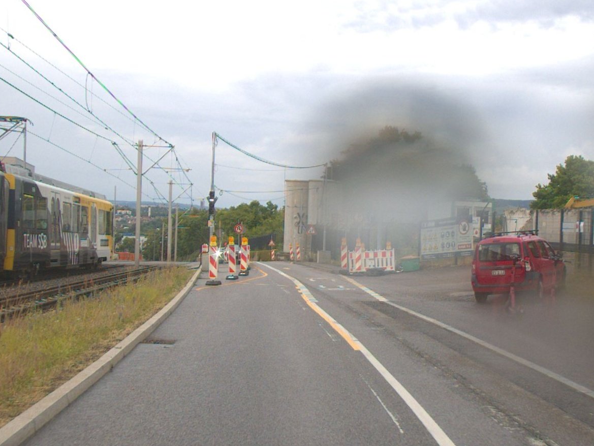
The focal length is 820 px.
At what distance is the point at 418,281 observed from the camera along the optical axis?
104ft

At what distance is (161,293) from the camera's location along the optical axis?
69.7 feet

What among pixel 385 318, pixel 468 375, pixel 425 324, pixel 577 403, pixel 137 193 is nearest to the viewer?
pixel 577 403

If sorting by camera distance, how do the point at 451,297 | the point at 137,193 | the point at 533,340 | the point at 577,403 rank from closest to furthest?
the point at 577,403
the point at 533,340
the point at 451,297
the point at 137,193

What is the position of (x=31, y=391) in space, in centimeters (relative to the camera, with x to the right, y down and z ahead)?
(-254, 154, 786)

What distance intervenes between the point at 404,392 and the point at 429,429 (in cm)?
174

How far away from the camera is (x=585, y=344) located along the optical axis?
42.5ft

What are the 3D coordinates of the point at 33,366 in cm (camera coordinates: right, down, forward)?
(-279, 146, 875)

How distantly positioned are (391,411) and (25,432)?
10.8 feet

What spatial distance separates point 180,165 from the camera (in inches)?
2328

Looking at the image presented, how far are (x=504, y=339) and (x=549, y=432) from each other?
6399 mm

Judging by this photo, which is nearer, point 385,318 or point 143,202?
point 385,318

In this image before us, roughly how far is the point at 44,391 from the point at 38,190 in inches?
892

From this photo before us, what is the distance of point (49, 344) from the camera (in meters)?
10.5

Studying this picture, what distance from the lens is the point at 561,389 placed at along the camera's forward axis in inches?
349

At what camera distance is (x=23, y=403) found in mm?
7465

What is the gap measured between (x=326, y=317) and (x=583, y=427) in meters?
10.7

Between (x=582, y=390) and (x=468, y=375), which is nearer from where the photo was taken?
(x=582, y=390)

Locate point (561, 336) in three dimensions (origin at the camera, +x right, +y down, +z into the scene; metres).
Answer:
(4.54, 1.87, 13.98)

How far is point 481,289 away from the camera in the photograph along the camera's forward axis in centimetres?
2071

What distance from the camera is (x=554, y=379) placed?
9.50 meters

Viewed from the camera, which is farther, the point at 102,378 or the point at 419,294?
the point at 419,294

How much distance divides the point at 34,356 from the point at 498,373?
18.0 ft
